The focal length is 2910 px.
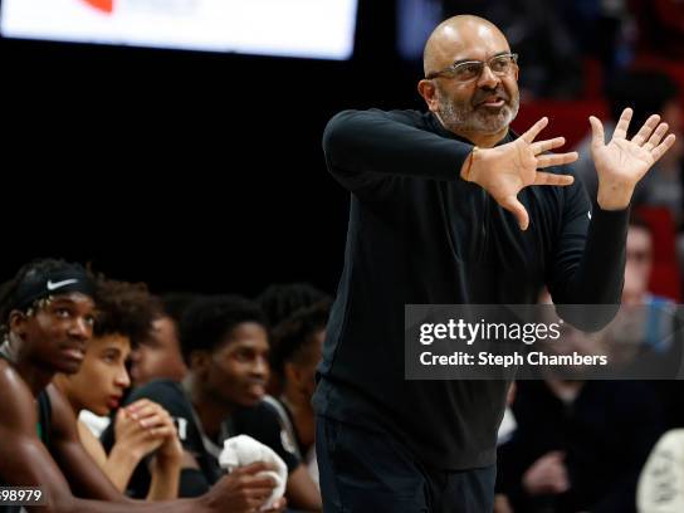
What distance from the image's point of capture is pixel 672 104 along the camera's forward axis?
52.6 feet

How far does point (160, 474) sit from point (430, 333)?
3078 millimetres

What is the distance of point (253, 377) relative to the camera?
1022 centimetres

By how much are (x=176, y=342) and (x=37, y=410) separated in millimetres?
2773

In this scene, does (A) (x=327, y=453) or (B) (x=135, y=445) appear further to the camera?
(B) (x=135, y=445)

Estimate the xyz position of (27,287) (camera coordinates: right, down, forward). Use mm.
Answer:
(-955, 93, 8826)

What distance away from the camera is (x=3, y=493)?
8146 millimetres

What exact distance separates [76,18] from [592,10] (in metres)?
6.83

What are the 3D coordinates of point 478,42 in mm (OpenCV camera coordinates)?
(306, -482, 6544)

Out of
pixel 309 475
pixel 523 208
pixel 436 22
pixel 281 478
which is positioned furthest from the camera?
pixel 436 22

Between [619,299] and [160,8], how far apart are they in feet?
19.9

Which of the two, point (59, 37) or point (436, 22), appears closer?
point (59, 37)

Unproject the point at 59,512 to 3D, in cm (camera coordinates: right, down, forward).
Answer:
(-79, 71, 812)

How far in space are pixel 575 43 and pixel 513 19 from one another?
1330 mm

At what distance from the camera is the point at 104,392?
30.9ft

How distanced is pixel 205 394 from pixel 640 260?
372 cm

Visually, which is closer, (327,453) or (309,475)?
(327,453)

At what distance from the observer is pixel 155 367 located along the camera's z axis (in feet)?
37.7

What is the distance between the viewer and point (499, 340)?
6.69m

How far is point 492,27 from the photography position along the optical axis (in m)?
6.69

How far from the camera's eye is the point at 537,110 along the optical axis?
15.7m

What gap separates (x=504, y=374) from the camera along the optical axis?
675cm

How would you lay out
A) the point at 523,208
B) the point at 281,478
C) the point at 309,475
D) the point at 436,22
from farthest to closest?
the point at 436,22 → the point at 309,475 → the point at 281,478 → the point at 523,208
